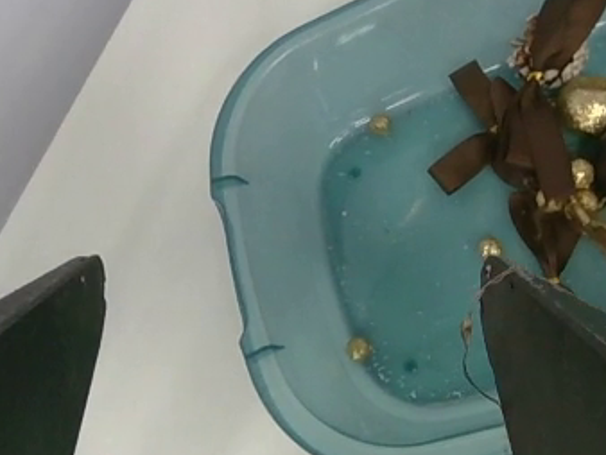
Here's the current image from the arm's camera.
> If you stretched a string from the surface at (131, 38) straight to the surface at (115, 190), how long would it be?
133 mm.
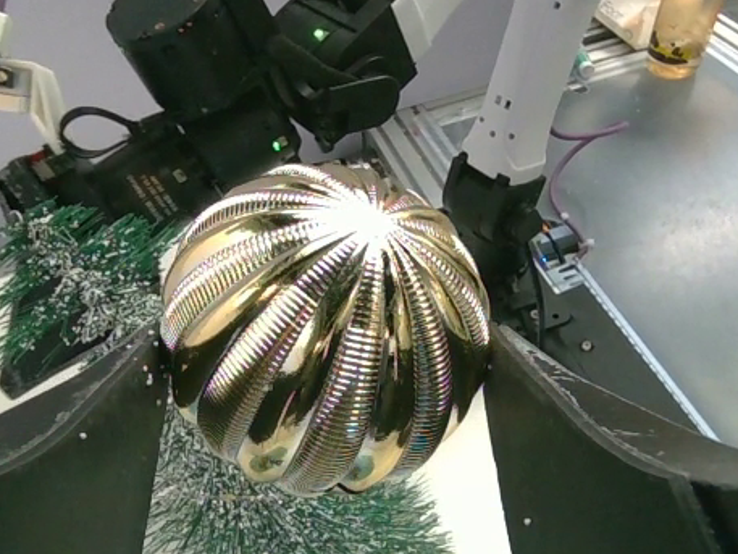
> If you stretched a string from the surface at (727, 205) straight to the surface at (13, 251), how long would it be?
748 mm.
